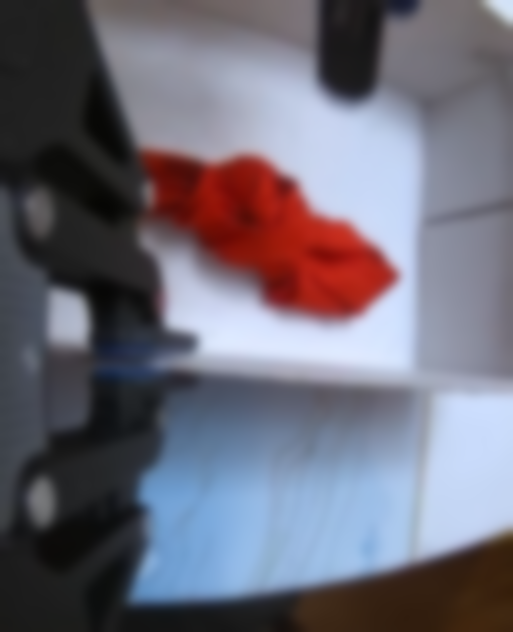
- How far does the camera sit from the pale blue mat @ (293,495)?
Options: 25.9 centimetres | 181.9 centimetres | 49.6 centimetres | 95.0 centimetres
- 25.9 centimetres
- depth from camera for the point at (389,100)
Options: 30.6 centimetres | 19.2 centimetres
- 30.6 centimetres
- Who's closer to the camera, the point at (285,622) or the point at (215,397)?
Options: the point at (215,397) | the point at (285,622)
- the point at (215,397)
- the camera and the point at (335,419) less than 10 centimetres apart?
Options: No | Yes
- No
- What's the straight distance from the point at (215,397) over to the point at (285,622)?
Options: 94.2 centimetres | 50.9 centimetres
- 50.9 centimetres
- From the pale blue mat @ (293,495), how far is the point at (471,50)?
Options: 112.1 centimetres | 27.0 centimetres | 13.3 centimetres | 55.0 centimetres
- 27.0 centimetres
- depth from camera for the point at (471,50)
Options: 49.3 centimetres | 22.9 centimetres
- 22.9 centimetres
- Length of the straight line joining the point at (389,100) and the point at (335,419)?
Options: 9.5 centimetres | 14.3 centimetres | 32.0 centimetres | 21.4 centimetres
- 21.4 centimetres
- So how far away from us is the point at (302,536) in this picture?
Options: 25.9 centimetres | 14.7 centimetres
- 25.9 centimetres
